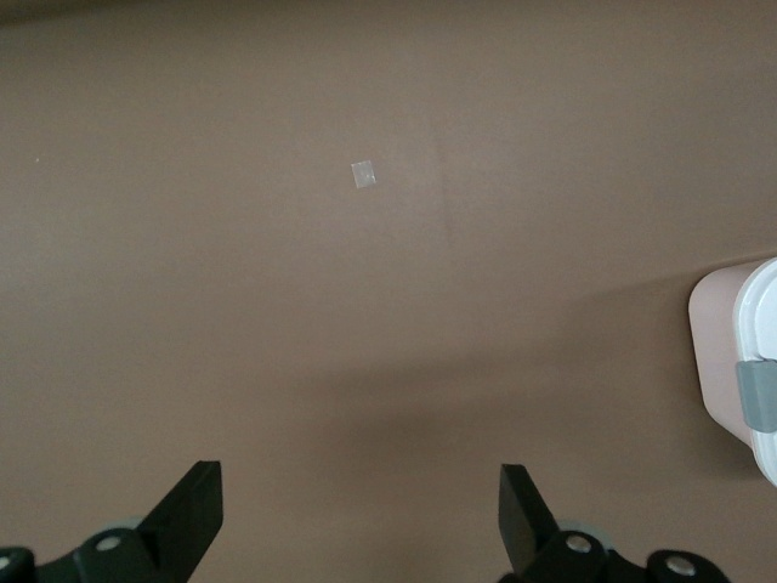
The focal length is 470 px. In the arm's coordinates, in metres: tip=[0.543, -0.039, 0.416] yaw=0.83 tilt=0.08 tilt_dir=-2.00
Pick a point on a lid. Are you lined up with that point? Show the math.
Lid: at (756, 300)
Where the gripper would land: (411, 307)
Gap right in the image ≈ 0.314 m
Gap up in the image ≈ 0.023 m
Image right, in the arm's axes = (cos(yaw), sin(yaw)) = (cos(0.83), sin(0.83)) = (0.675, 0.738)
Image up, in the arm's axes = (-sin(yaw), cos(yaw)) = (-0.738, 0.675)
Move = gap right * image right + gap up * image up = 0.314 * (0.675, 0.738) + 0.023 * (-0.738, 0.675) = (0.195, 0.247) m
Goal = tip + move = (0.543, -0.039) + (0.195, 0.247) = (0.738, 0.208) m
Length of the move = sqrt(0.195^2 + 0.247^2) = 0.315 m
Lined up (within 0.02 m)? 0.315 >= 0.02, so no
